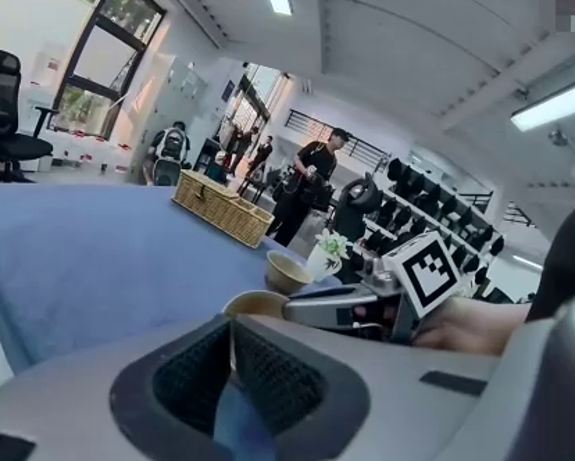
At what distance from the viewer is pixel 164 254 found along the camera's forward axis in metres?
0.33

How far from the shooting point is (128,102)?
2.07 meters

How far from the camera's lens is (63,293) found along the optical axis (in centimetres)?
14.3

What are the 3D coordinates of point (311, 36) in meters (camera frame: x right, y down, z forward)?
(0.479, -2.469, 2.145)

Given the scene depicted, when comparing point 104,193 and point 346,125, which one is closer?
point 104,193

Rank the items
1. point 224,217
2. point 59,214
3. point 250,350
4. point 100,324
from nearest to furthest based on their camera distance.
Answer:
1. point 250,350
2. point 100,324
3. point 59,214
4. point 224,217

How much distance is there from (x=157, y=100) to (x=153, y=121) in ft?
0.96

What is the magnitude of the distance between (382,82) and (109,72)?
385.2 cm

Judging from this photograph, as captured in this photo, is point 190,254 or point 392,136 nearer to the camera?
point 190,254

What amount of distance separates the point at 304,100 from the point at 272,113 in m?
0.81

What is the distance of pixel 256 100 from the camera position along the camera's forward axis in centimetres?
445.5

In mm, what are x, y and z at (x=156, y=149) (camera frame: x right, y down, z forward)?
(-1697, -1081, 2265)

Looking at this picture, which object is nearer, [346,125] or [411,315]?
[411,315]

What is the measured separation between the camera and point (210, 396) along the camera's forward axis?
85 mm

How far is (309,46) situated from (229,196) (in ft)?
10.14

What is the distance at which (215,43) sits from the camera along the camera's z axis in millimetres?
2739

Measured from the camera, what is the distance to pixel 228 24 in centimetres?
237.5

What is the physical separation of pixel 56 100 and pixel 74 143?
67.8 cm

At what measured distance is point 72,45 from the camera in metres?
1.00

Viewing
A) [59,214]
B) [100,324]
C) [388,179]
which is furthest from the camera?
[388,179]

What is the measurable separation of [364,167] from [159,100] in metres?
4.24

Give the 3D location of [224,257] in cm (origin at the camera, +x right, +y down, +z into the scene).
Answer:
(-13.8, 6.3, 45.3)

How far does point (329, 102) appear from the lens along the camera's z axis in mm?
4430
